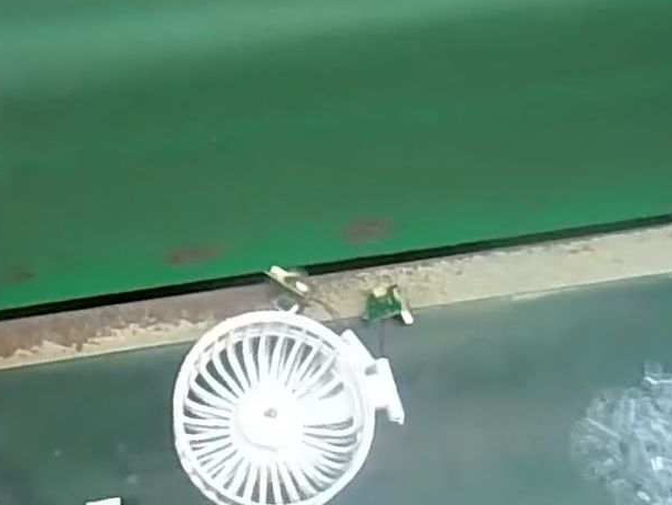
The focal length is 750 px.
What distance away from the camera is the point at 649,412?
0.404 meters

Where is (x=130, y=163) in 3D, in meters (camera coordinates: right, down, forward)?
(-0.165, -0.072, 0.588)

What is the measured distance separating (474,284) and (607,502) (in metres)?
0.128

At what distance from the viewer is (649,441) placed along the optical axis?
39.6cm

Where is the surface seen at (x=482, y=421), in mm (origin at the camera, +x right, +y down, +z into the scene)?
(74, 86, 398)

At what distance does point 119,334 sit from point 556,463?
0.777 feet

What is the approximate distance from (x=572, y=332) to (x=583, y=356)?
1.4 centimetres

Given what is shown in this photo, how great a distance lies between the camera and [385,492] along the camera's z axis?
1.246 ft

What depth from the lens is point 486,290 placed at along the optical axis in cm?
43.6

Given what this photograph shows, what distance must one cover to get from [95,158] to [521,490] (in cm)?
38.6

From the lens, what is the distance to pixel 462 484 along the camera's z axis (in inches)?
15.10

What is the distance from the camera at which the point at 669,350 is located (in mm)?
427

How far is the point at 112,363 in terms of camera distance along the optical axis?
1.308 feet

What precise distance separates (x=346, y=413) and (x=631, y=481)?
0.486 feet

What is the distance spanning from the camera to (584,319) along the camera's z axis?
0.422 metres

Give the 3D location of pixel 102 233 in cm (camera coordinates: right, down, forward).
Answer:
(-18.6, -1.6, 58.4)

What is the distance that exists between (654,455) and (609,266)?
0.360ft

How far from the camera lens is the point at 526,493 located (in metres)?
0.386
